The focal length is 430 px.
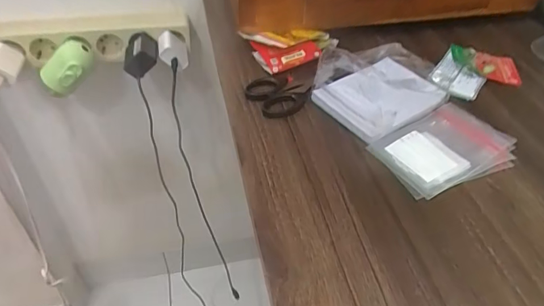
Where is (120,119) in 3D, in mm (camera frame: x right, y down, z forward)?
(-266, -59, 750)

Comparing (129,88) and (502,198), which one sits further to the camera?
(129,88)

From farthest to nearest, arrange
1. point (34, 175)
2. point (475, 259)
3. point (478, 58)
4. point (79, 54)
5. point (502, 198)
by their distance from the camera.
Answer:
point (34, 175), point (79, 54), point (478, 58), point (502, 198), point (475, 259)

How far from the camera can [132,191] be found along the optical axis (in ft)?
2.803

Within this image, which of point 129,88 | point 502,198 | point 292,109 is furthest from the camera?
point 129,88

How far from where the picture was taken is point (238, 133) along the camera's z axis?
390 millimetres

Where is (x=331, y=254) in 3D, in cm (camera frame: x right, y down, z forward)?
(4.2, 7.1, 30.0)

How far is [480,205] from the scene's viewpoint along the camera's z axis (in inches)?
13.04

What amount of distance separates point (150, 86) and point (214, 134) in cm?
23.1

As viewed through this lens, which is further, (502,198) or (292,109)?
(292,109)

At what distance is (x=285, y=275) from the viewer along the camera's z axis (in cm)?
28.8

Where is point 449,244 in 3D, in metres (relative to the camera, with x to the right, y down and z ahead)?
(0.127, 0.066, 0.305)

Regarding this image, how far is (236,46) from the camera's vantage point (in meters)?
0.490

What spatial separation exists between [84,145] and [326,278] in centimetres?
62.5

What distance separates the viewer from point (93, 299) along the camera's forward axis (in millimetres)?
1061

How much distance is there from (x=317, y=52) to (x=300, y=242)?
24.1 cm

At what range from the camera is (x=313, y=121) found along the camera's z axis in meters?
0.405

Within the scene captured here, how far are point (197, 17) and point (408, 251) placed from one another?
19.62 inches

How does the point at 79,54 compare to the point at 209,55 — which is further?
the point at 209,55

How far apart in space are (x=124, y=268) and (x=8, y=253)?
32.7 cm

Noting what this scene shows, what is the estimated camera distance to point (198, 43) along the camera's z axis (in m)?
0.712

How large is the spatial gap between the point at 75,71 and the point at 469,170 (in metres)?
0.513

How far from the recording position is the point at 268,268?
0.293 metres
